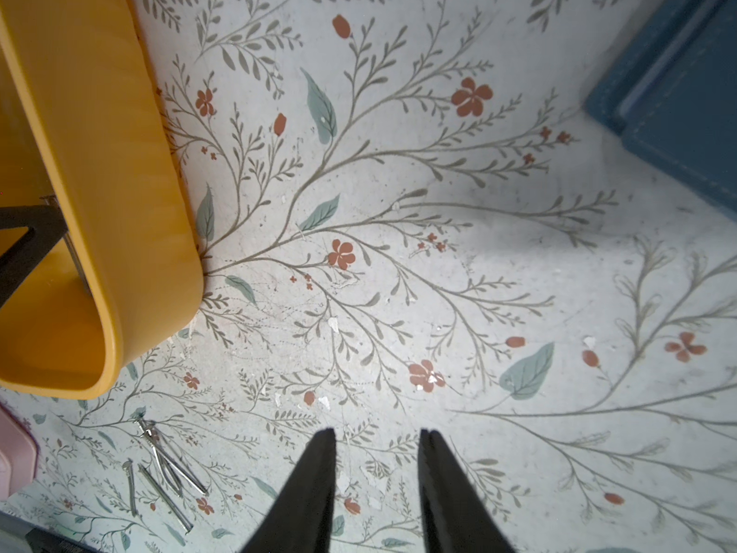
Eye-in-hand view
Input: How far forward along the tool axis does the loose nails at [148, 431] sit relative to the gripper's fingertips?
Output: 0.117 m in the pointing direction.
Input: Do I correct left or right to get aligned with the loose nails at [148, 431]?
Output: Going by the photo, left.
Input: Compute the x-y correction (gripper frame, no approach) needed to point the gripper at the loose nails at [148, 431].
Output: Move 0.201 m to the left and 0.148 m down.
